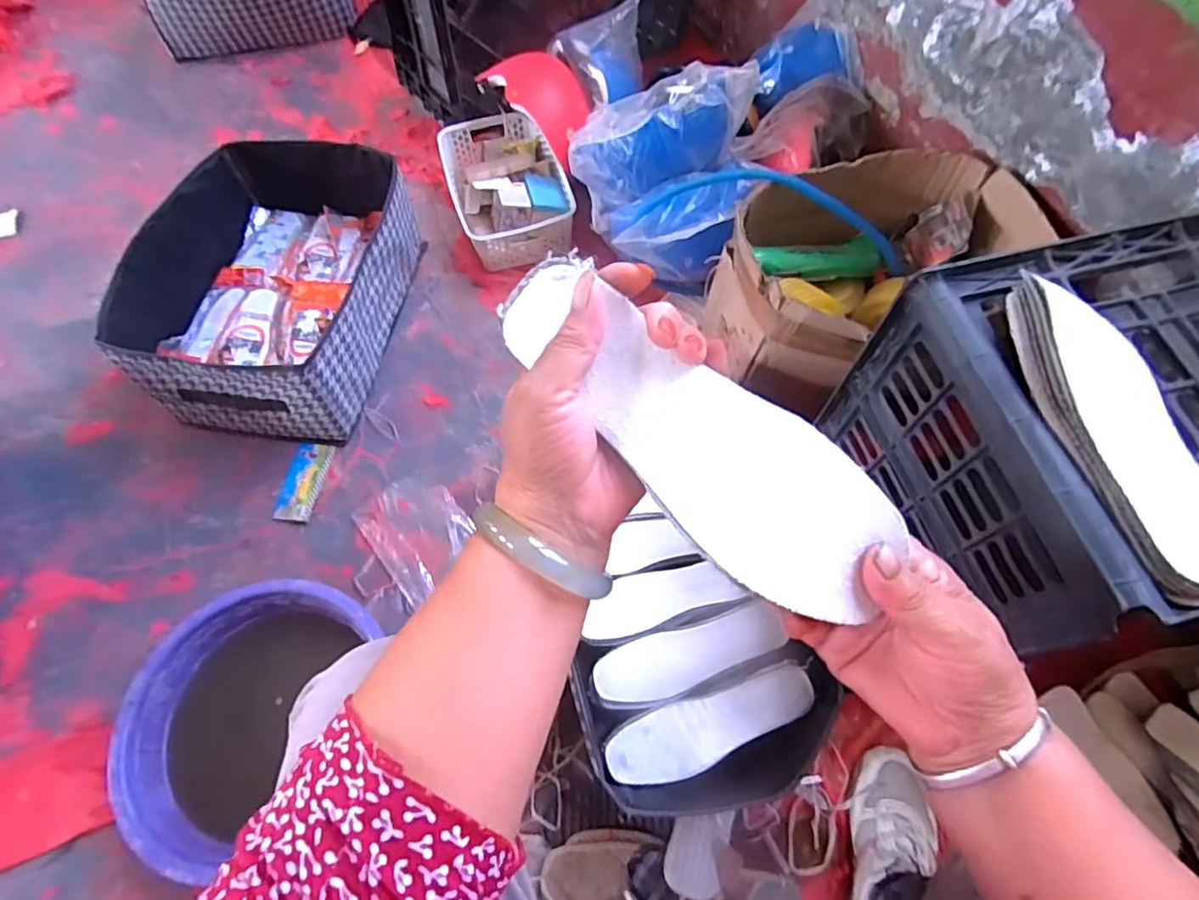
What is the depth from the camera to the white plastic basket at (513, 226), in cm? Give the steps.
Opposite edges: (484, 117), (533, 265)
Physical size parallel to the image plane ≈ 28.3 cm
Size in pixels = √((533 - 484)² + (265 - 117)²) = 156 px
Focal length ≈ 610 px
Distance = focal length × physical size / size in pixels = 610 × 28.3 / 156 = 110.7 cm
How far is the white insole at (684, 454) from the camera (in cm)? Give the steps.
Opposite edges: (508, 296), (873, 614)
Physical size parallel to the image plane ≈ 22.2 cm
Size in pixels = √((873 - 508)² + (614 - 296)²) = 484 px
Distance = focal length × physical size / size in pixels = 610 × 22.2 / 484 = 28.0 cm
